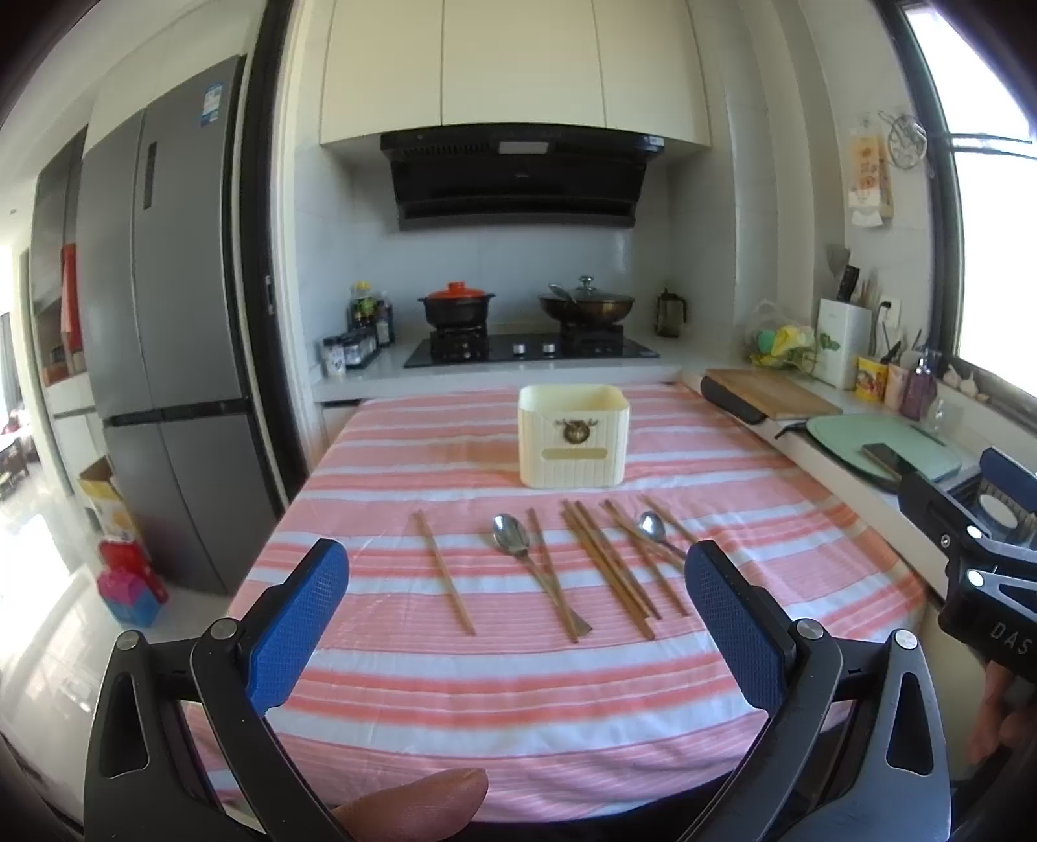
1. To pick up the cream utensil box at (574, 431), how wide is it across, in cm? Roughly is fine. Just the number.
16
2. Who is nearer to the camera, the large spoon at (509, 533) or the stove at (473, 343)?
large spoon
